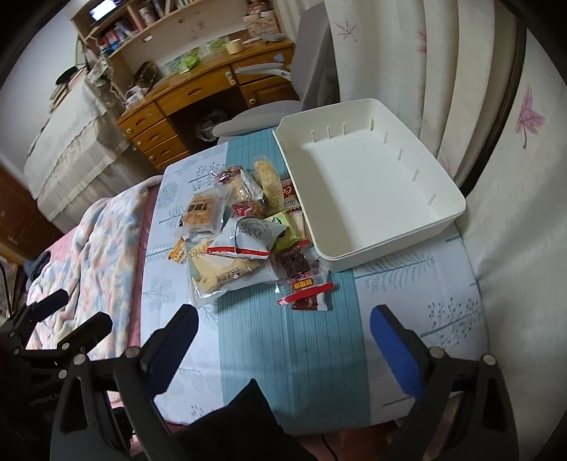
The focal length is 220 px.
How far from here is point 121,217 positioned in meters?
0.723

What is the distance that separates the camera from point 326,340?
295 mm

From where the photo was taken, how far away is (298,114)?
39.0cm

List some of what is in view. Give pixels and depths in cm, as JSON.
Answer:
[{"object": "red-labelled dark packet", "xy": [308, 291], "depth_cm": 31.0}, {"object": "empty white bin", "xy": [372, 184], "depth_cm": 38.3}]

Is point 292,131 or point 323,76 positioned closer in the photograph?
point 292,131

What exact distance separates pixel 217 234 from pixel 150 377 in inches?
12.99

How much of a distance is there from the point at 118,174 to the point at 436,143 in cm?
176.5

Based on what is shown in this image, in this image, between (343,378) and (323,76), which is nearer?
(343,378)

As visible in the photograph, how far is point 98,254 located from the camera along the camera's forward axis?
67.0 centimetres

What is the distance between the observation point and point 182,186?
20.02 inches

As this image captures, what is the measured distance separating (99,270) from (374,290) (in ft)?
3.114

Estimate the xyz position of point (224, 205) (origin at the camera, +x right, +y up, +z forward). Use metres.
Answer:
(-0.111, 0.072, 0.387)

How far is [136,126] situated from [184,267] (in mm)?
1268

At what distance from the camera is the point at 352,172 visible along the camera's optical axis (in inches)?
15.90

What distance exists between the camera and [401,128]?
331 mm

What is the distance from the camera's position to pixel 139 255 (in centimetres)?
63.3

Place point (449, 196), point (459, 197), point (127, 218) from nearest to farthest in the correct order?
point (459, 197) → point (449, 196) → point (127, 218)

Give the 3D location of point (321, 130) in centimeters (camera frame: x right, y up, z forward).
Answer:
(8.2, 25.5, 43.3)
